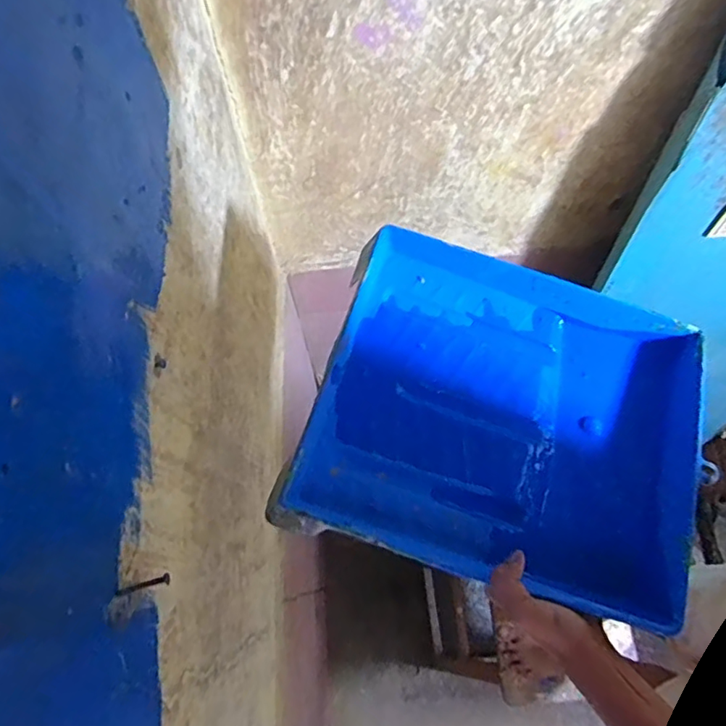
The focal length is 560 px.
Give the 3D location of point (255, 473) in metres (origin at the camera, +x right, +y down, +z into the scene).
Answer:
(-0.147, 0.151, 0.765)

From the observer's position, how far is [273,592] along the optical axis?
81.5 cm

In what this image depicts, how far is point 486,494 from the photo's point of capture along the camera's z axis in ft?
1.660

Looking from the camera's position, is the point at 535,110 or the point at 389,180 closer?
the point at 535,110

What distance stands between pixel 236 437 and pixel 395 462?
23.9 cm

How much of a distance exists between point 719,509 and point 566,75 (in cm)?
160.3

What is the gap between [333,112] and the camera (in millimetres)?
733

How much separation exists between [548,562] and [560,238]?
75.2cm

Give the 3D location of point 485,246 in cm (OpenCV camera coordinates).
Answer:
(23.1, -21.9, 104.9)

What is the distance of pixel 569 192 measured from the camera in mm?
940

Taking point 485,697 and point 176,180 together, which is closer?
point 176,180

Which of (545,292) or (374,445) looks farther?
(545,292)

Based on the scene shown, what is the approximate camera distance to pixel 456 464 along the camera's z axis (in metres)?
0.513

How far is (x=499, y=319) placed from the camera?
1.871 feet

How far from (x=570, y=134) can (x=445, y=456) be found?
0.553 m

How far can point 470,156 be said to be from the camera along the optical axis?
83.2cm

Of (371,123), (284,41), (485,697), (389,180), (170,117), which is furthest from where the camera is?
(485,697)

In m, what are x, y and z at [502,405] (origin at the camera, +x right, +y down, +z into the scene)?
(0.136, 0.041, 0.546)

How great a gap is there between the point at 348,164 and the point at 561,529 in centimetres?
58.6

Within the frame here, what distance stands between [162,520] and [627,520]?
400 mm

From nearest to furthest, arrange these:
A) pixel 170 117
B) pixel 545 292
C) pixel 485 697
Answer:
pixel 170 117, pixel 545 292, pixel 485 697

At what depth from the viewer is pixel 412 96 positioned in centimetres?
72.2

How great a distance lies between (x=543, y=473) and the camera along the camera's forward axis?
0.524 m
